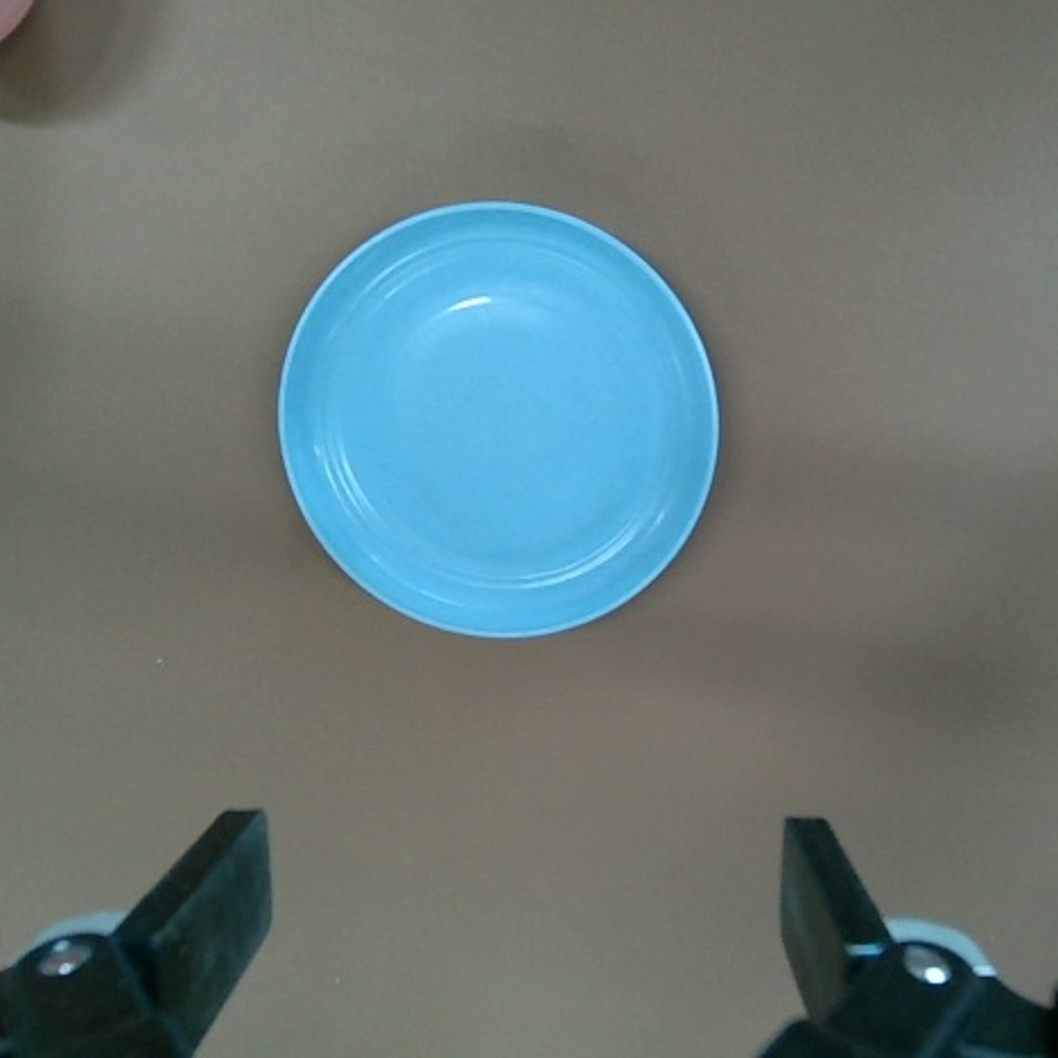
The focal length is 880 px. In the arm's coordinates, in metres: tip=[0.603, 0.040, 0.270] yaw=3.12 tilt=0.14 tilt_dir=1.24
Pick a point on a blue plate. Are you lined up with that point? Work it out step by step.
Blue plate: pixel (498, 392)
Going straight down, the gripper lands at: (586, 505)
Offset right in the picture ≈ -0.041 m
Offset up in the picture ≈ 0.054 m
Picture right, in the arm's axes = (cos(yaw), sin(yaw)) = (cos(3.12), sin(3.12)) = (-1.000, 0.022)
Picture up, in the arm's axes = (-sin(yaw), cos(yaw)) = (-0.022, -1.000)
Move = offset right × picture right + offset up × picture up = -0.041 × (-1.000, 0.022) + 0.054 × (-0.022, -1.000) = (0.040, -0.055) m
Goal = tip + move = (0.603, 0.040) + (0.040, -0.055) = (0.643, -0.015) m
Distance to move = √(0.040² + (-0.055)²) = 0.068 m
Lined up (within 0.02 m)? 0.068 ≥ 0.02, so no
